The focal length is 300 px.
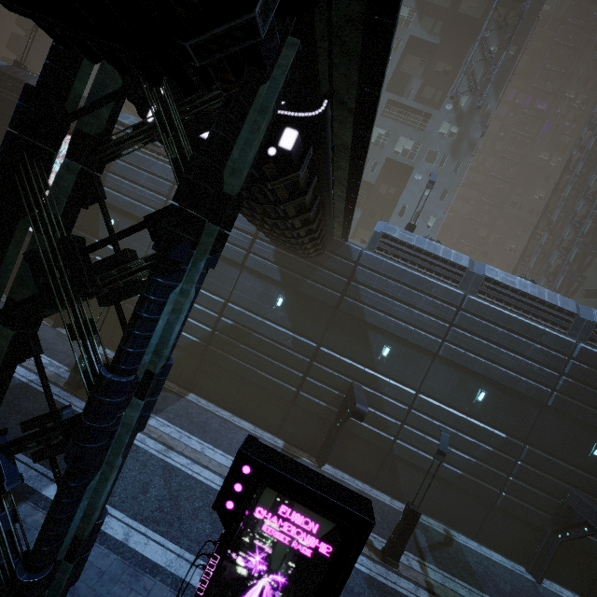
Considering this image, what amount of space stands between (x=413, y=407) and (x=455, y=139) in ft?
88.7

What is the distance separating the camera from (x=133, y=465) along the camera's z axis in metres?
11.2

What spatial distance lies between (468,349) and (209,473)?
14.1 meters

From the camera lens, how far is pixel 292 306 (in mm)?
17391

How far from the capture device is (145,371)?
15.4 feet

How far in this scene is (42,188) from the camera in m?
4.12

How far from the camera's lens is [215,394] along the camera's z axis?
59.0ft

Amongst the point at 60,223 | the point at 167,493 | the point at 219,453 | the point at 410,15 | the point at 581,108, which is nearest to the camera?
the point at 60,223

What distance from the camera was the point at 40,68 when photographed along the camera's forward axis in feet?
115

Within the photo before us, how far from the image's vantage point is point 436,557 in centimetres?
1357

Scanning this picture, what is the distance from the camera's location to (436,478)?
1644 cm

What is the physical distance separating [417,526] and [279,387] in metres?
9.84

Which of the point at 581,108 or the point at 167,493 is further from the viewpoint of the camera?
the point at 581,108

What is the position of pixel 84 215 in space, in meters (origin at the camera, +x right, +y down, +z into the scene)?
(-13.39, -5.16, 18.67)

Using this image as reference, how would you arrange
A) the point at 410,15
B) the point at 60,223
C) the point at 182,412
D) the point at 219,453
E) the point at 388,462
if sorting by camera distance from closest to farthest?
1. the point at 60,223
2. the point at 219,453
3. the point at 182,412
4. the point at 388,462
5. the point at 410,15

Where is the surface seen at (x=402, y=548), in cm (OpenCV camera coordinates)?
(413, 990, 1184)

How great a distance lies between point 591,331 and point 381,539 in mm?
14975

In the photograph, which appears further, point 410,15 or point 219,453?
point 410,15

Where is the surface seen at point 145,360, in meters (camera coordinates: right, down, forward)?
(-2.16, 0.87, 4.20)

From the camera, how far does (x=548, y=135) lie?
50562 mm

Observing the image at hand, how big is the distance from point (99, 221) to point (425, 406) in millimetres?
22454

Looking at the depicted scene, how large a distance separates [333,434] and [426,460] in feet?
17.3

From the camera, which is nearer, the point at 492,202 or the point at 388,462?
the point at 388,462
